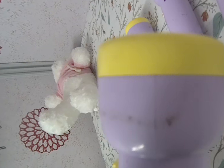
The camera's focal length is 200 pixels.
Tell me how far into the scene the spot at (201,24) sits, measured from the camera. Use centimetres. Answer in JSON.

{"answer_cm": 25.0}

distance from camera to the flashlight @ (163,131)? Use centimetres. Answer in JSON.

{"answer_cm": 5.9}

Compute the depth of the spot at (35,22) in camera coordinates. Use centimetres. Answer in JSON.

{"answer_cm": 73.5}

